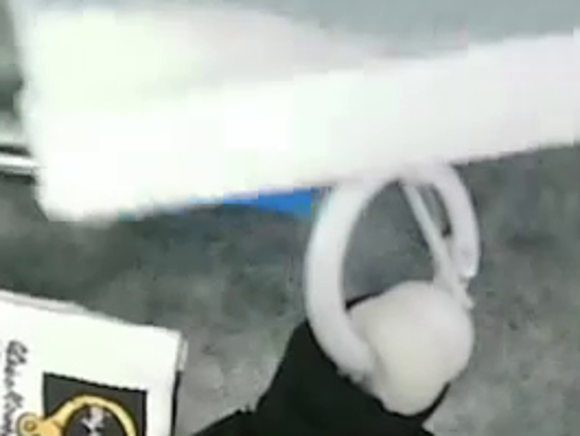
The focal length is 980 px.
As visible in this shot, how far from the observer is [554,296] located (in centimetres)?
14.3

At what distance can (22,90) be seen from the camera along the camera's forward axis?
0.143 m

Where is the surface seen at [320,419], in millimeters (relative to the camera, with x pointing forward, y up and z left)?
(110, -23, -3)

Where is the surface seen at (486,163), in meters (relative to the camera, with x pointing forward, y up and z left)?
(0.138, 0.008, -0.028)

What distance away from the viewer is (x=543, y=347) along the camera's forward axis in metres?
0.146

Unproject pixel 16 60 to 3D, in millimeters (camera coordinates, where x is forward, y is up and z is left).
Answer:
(141, 21, 37)

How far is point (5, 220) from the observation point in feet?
0.493

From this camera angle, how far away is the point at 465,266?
0.139 m

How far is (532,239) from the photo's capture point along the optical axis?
5.55 inches

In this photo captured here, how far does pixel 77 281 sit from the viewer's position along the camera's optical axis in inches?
6.00

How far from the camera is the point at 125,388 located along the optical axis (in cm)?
13.7

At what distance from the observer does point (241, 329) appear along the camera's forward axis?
15.2cm
